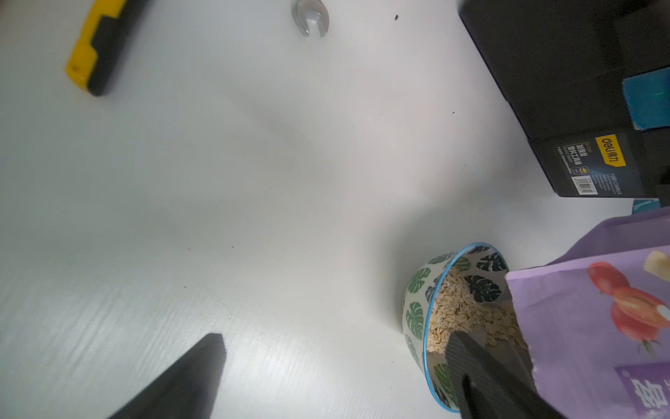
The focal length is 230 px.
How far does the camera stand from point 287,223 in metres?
0.166

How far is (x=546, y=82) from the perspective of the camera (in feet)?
0.848

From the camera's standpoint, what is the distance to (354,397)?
195 millimetres

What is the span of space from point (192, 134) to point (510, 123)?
1.217 feet

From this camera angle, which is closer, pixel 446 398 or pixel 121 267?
pixel 121 267

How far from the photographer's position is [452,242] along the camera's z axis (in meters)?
0.256

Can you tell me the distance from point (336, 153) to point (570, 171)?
0.367m

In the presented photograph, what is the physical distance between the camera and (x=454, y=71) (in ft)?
0.838

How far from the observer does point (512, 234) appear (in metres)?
0.320

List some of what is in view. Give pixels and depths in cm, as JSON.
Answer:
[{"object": "breakfast bowl", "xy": [415, 315], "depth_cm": 17.8}]

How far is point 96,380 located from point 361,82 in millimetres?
243

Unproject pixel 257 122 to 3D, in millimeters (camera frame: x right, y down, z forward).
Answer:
(-51, -53, 156)

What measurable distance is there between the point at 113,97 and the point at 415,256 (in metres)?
0.241

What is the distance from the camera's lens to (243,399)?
15.3cm

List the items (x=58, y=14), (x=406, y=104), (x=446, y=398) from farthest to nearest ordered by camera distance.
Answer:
(x=406, y=104) > (x=446, y=398) > (x=58, y=14)

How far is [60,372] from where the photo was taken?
0.112 m

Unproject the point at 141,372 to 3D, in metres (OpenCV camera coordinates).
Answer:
(-0.105, 0.084, 0.127)

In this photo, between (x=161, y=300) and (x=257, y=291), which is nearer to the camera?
(x=161, y=300)
